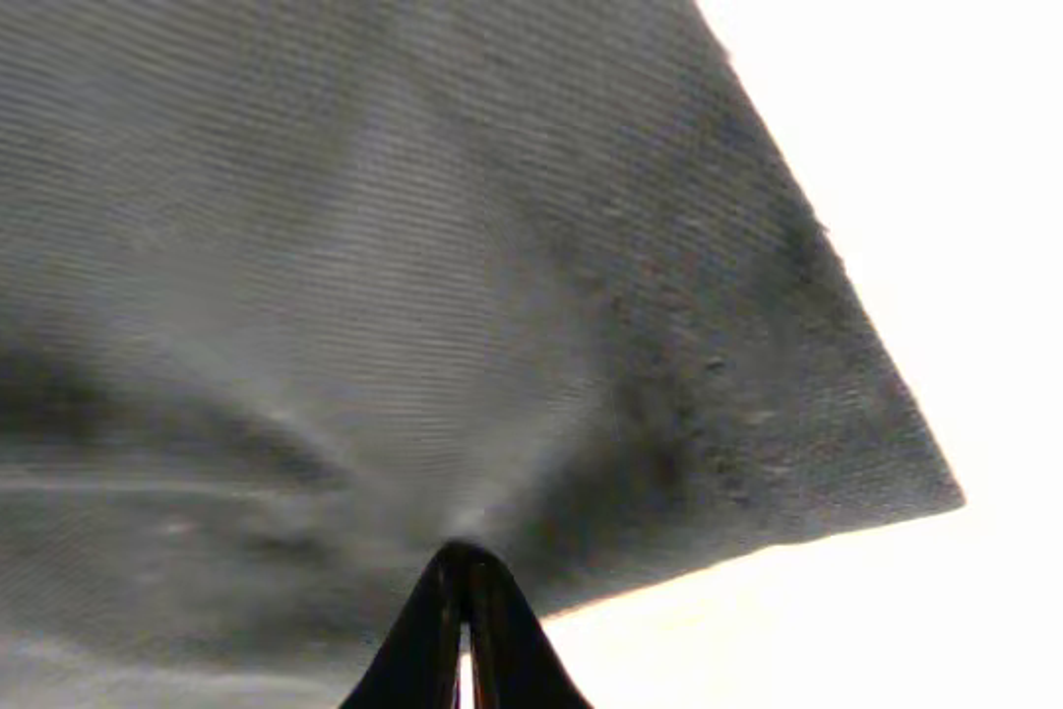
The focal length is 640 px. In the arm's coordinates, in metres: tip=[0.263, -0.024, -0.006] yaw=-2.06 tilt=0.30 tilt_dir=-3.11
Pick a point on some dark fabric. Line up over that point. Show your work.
Dark fabric: pixel (351, 282)
Going straight down, the gripper lands at: (464, 508)
Offset right in the picture ≈ -0.014 m
Offset up in the picture ≈ 0.045 m
Picture right, in the arm's axes = (cos(yaw), sin(yaw)) = (cos(-2.06), sin(-2.06)) = (-0.470, -0.883)
Picture up, in the arm's axes = (-sin(yaw), cos(yaw)) = (0.883, -0.470)
Move = offset right × picture right + offset up × picture up = -0.014 × (-0.470, -0.883) + 0.045 × (0.883, -0.470) = (0.046, -0.009) m
Goal = tip + move = (0.263, -0.024) + (0.046, -0.009) = (0.309, -0.033) m
Length of the move = √(0.046² + (-0.009)²) = 0.047 m
Already lined up (within 0.02 m)? 0.047 ≥ 0.02, so no
